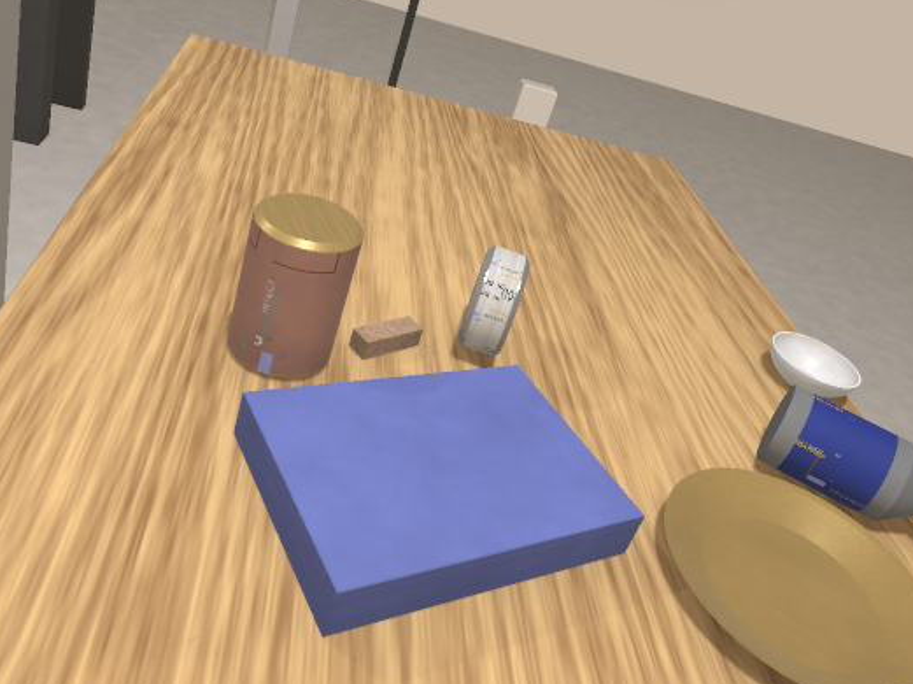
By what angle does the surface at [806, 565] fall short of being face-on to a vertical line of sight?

approximately 0°

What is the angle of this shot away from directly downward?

approximately 58°

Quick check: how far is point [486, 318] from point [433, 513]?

approximately 0.199 m

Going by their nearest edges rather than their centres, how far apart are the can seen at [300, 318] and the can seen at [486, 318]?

approximately 0.097 m

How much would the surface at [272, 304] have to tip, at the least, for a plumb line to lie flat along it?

approximately 0°

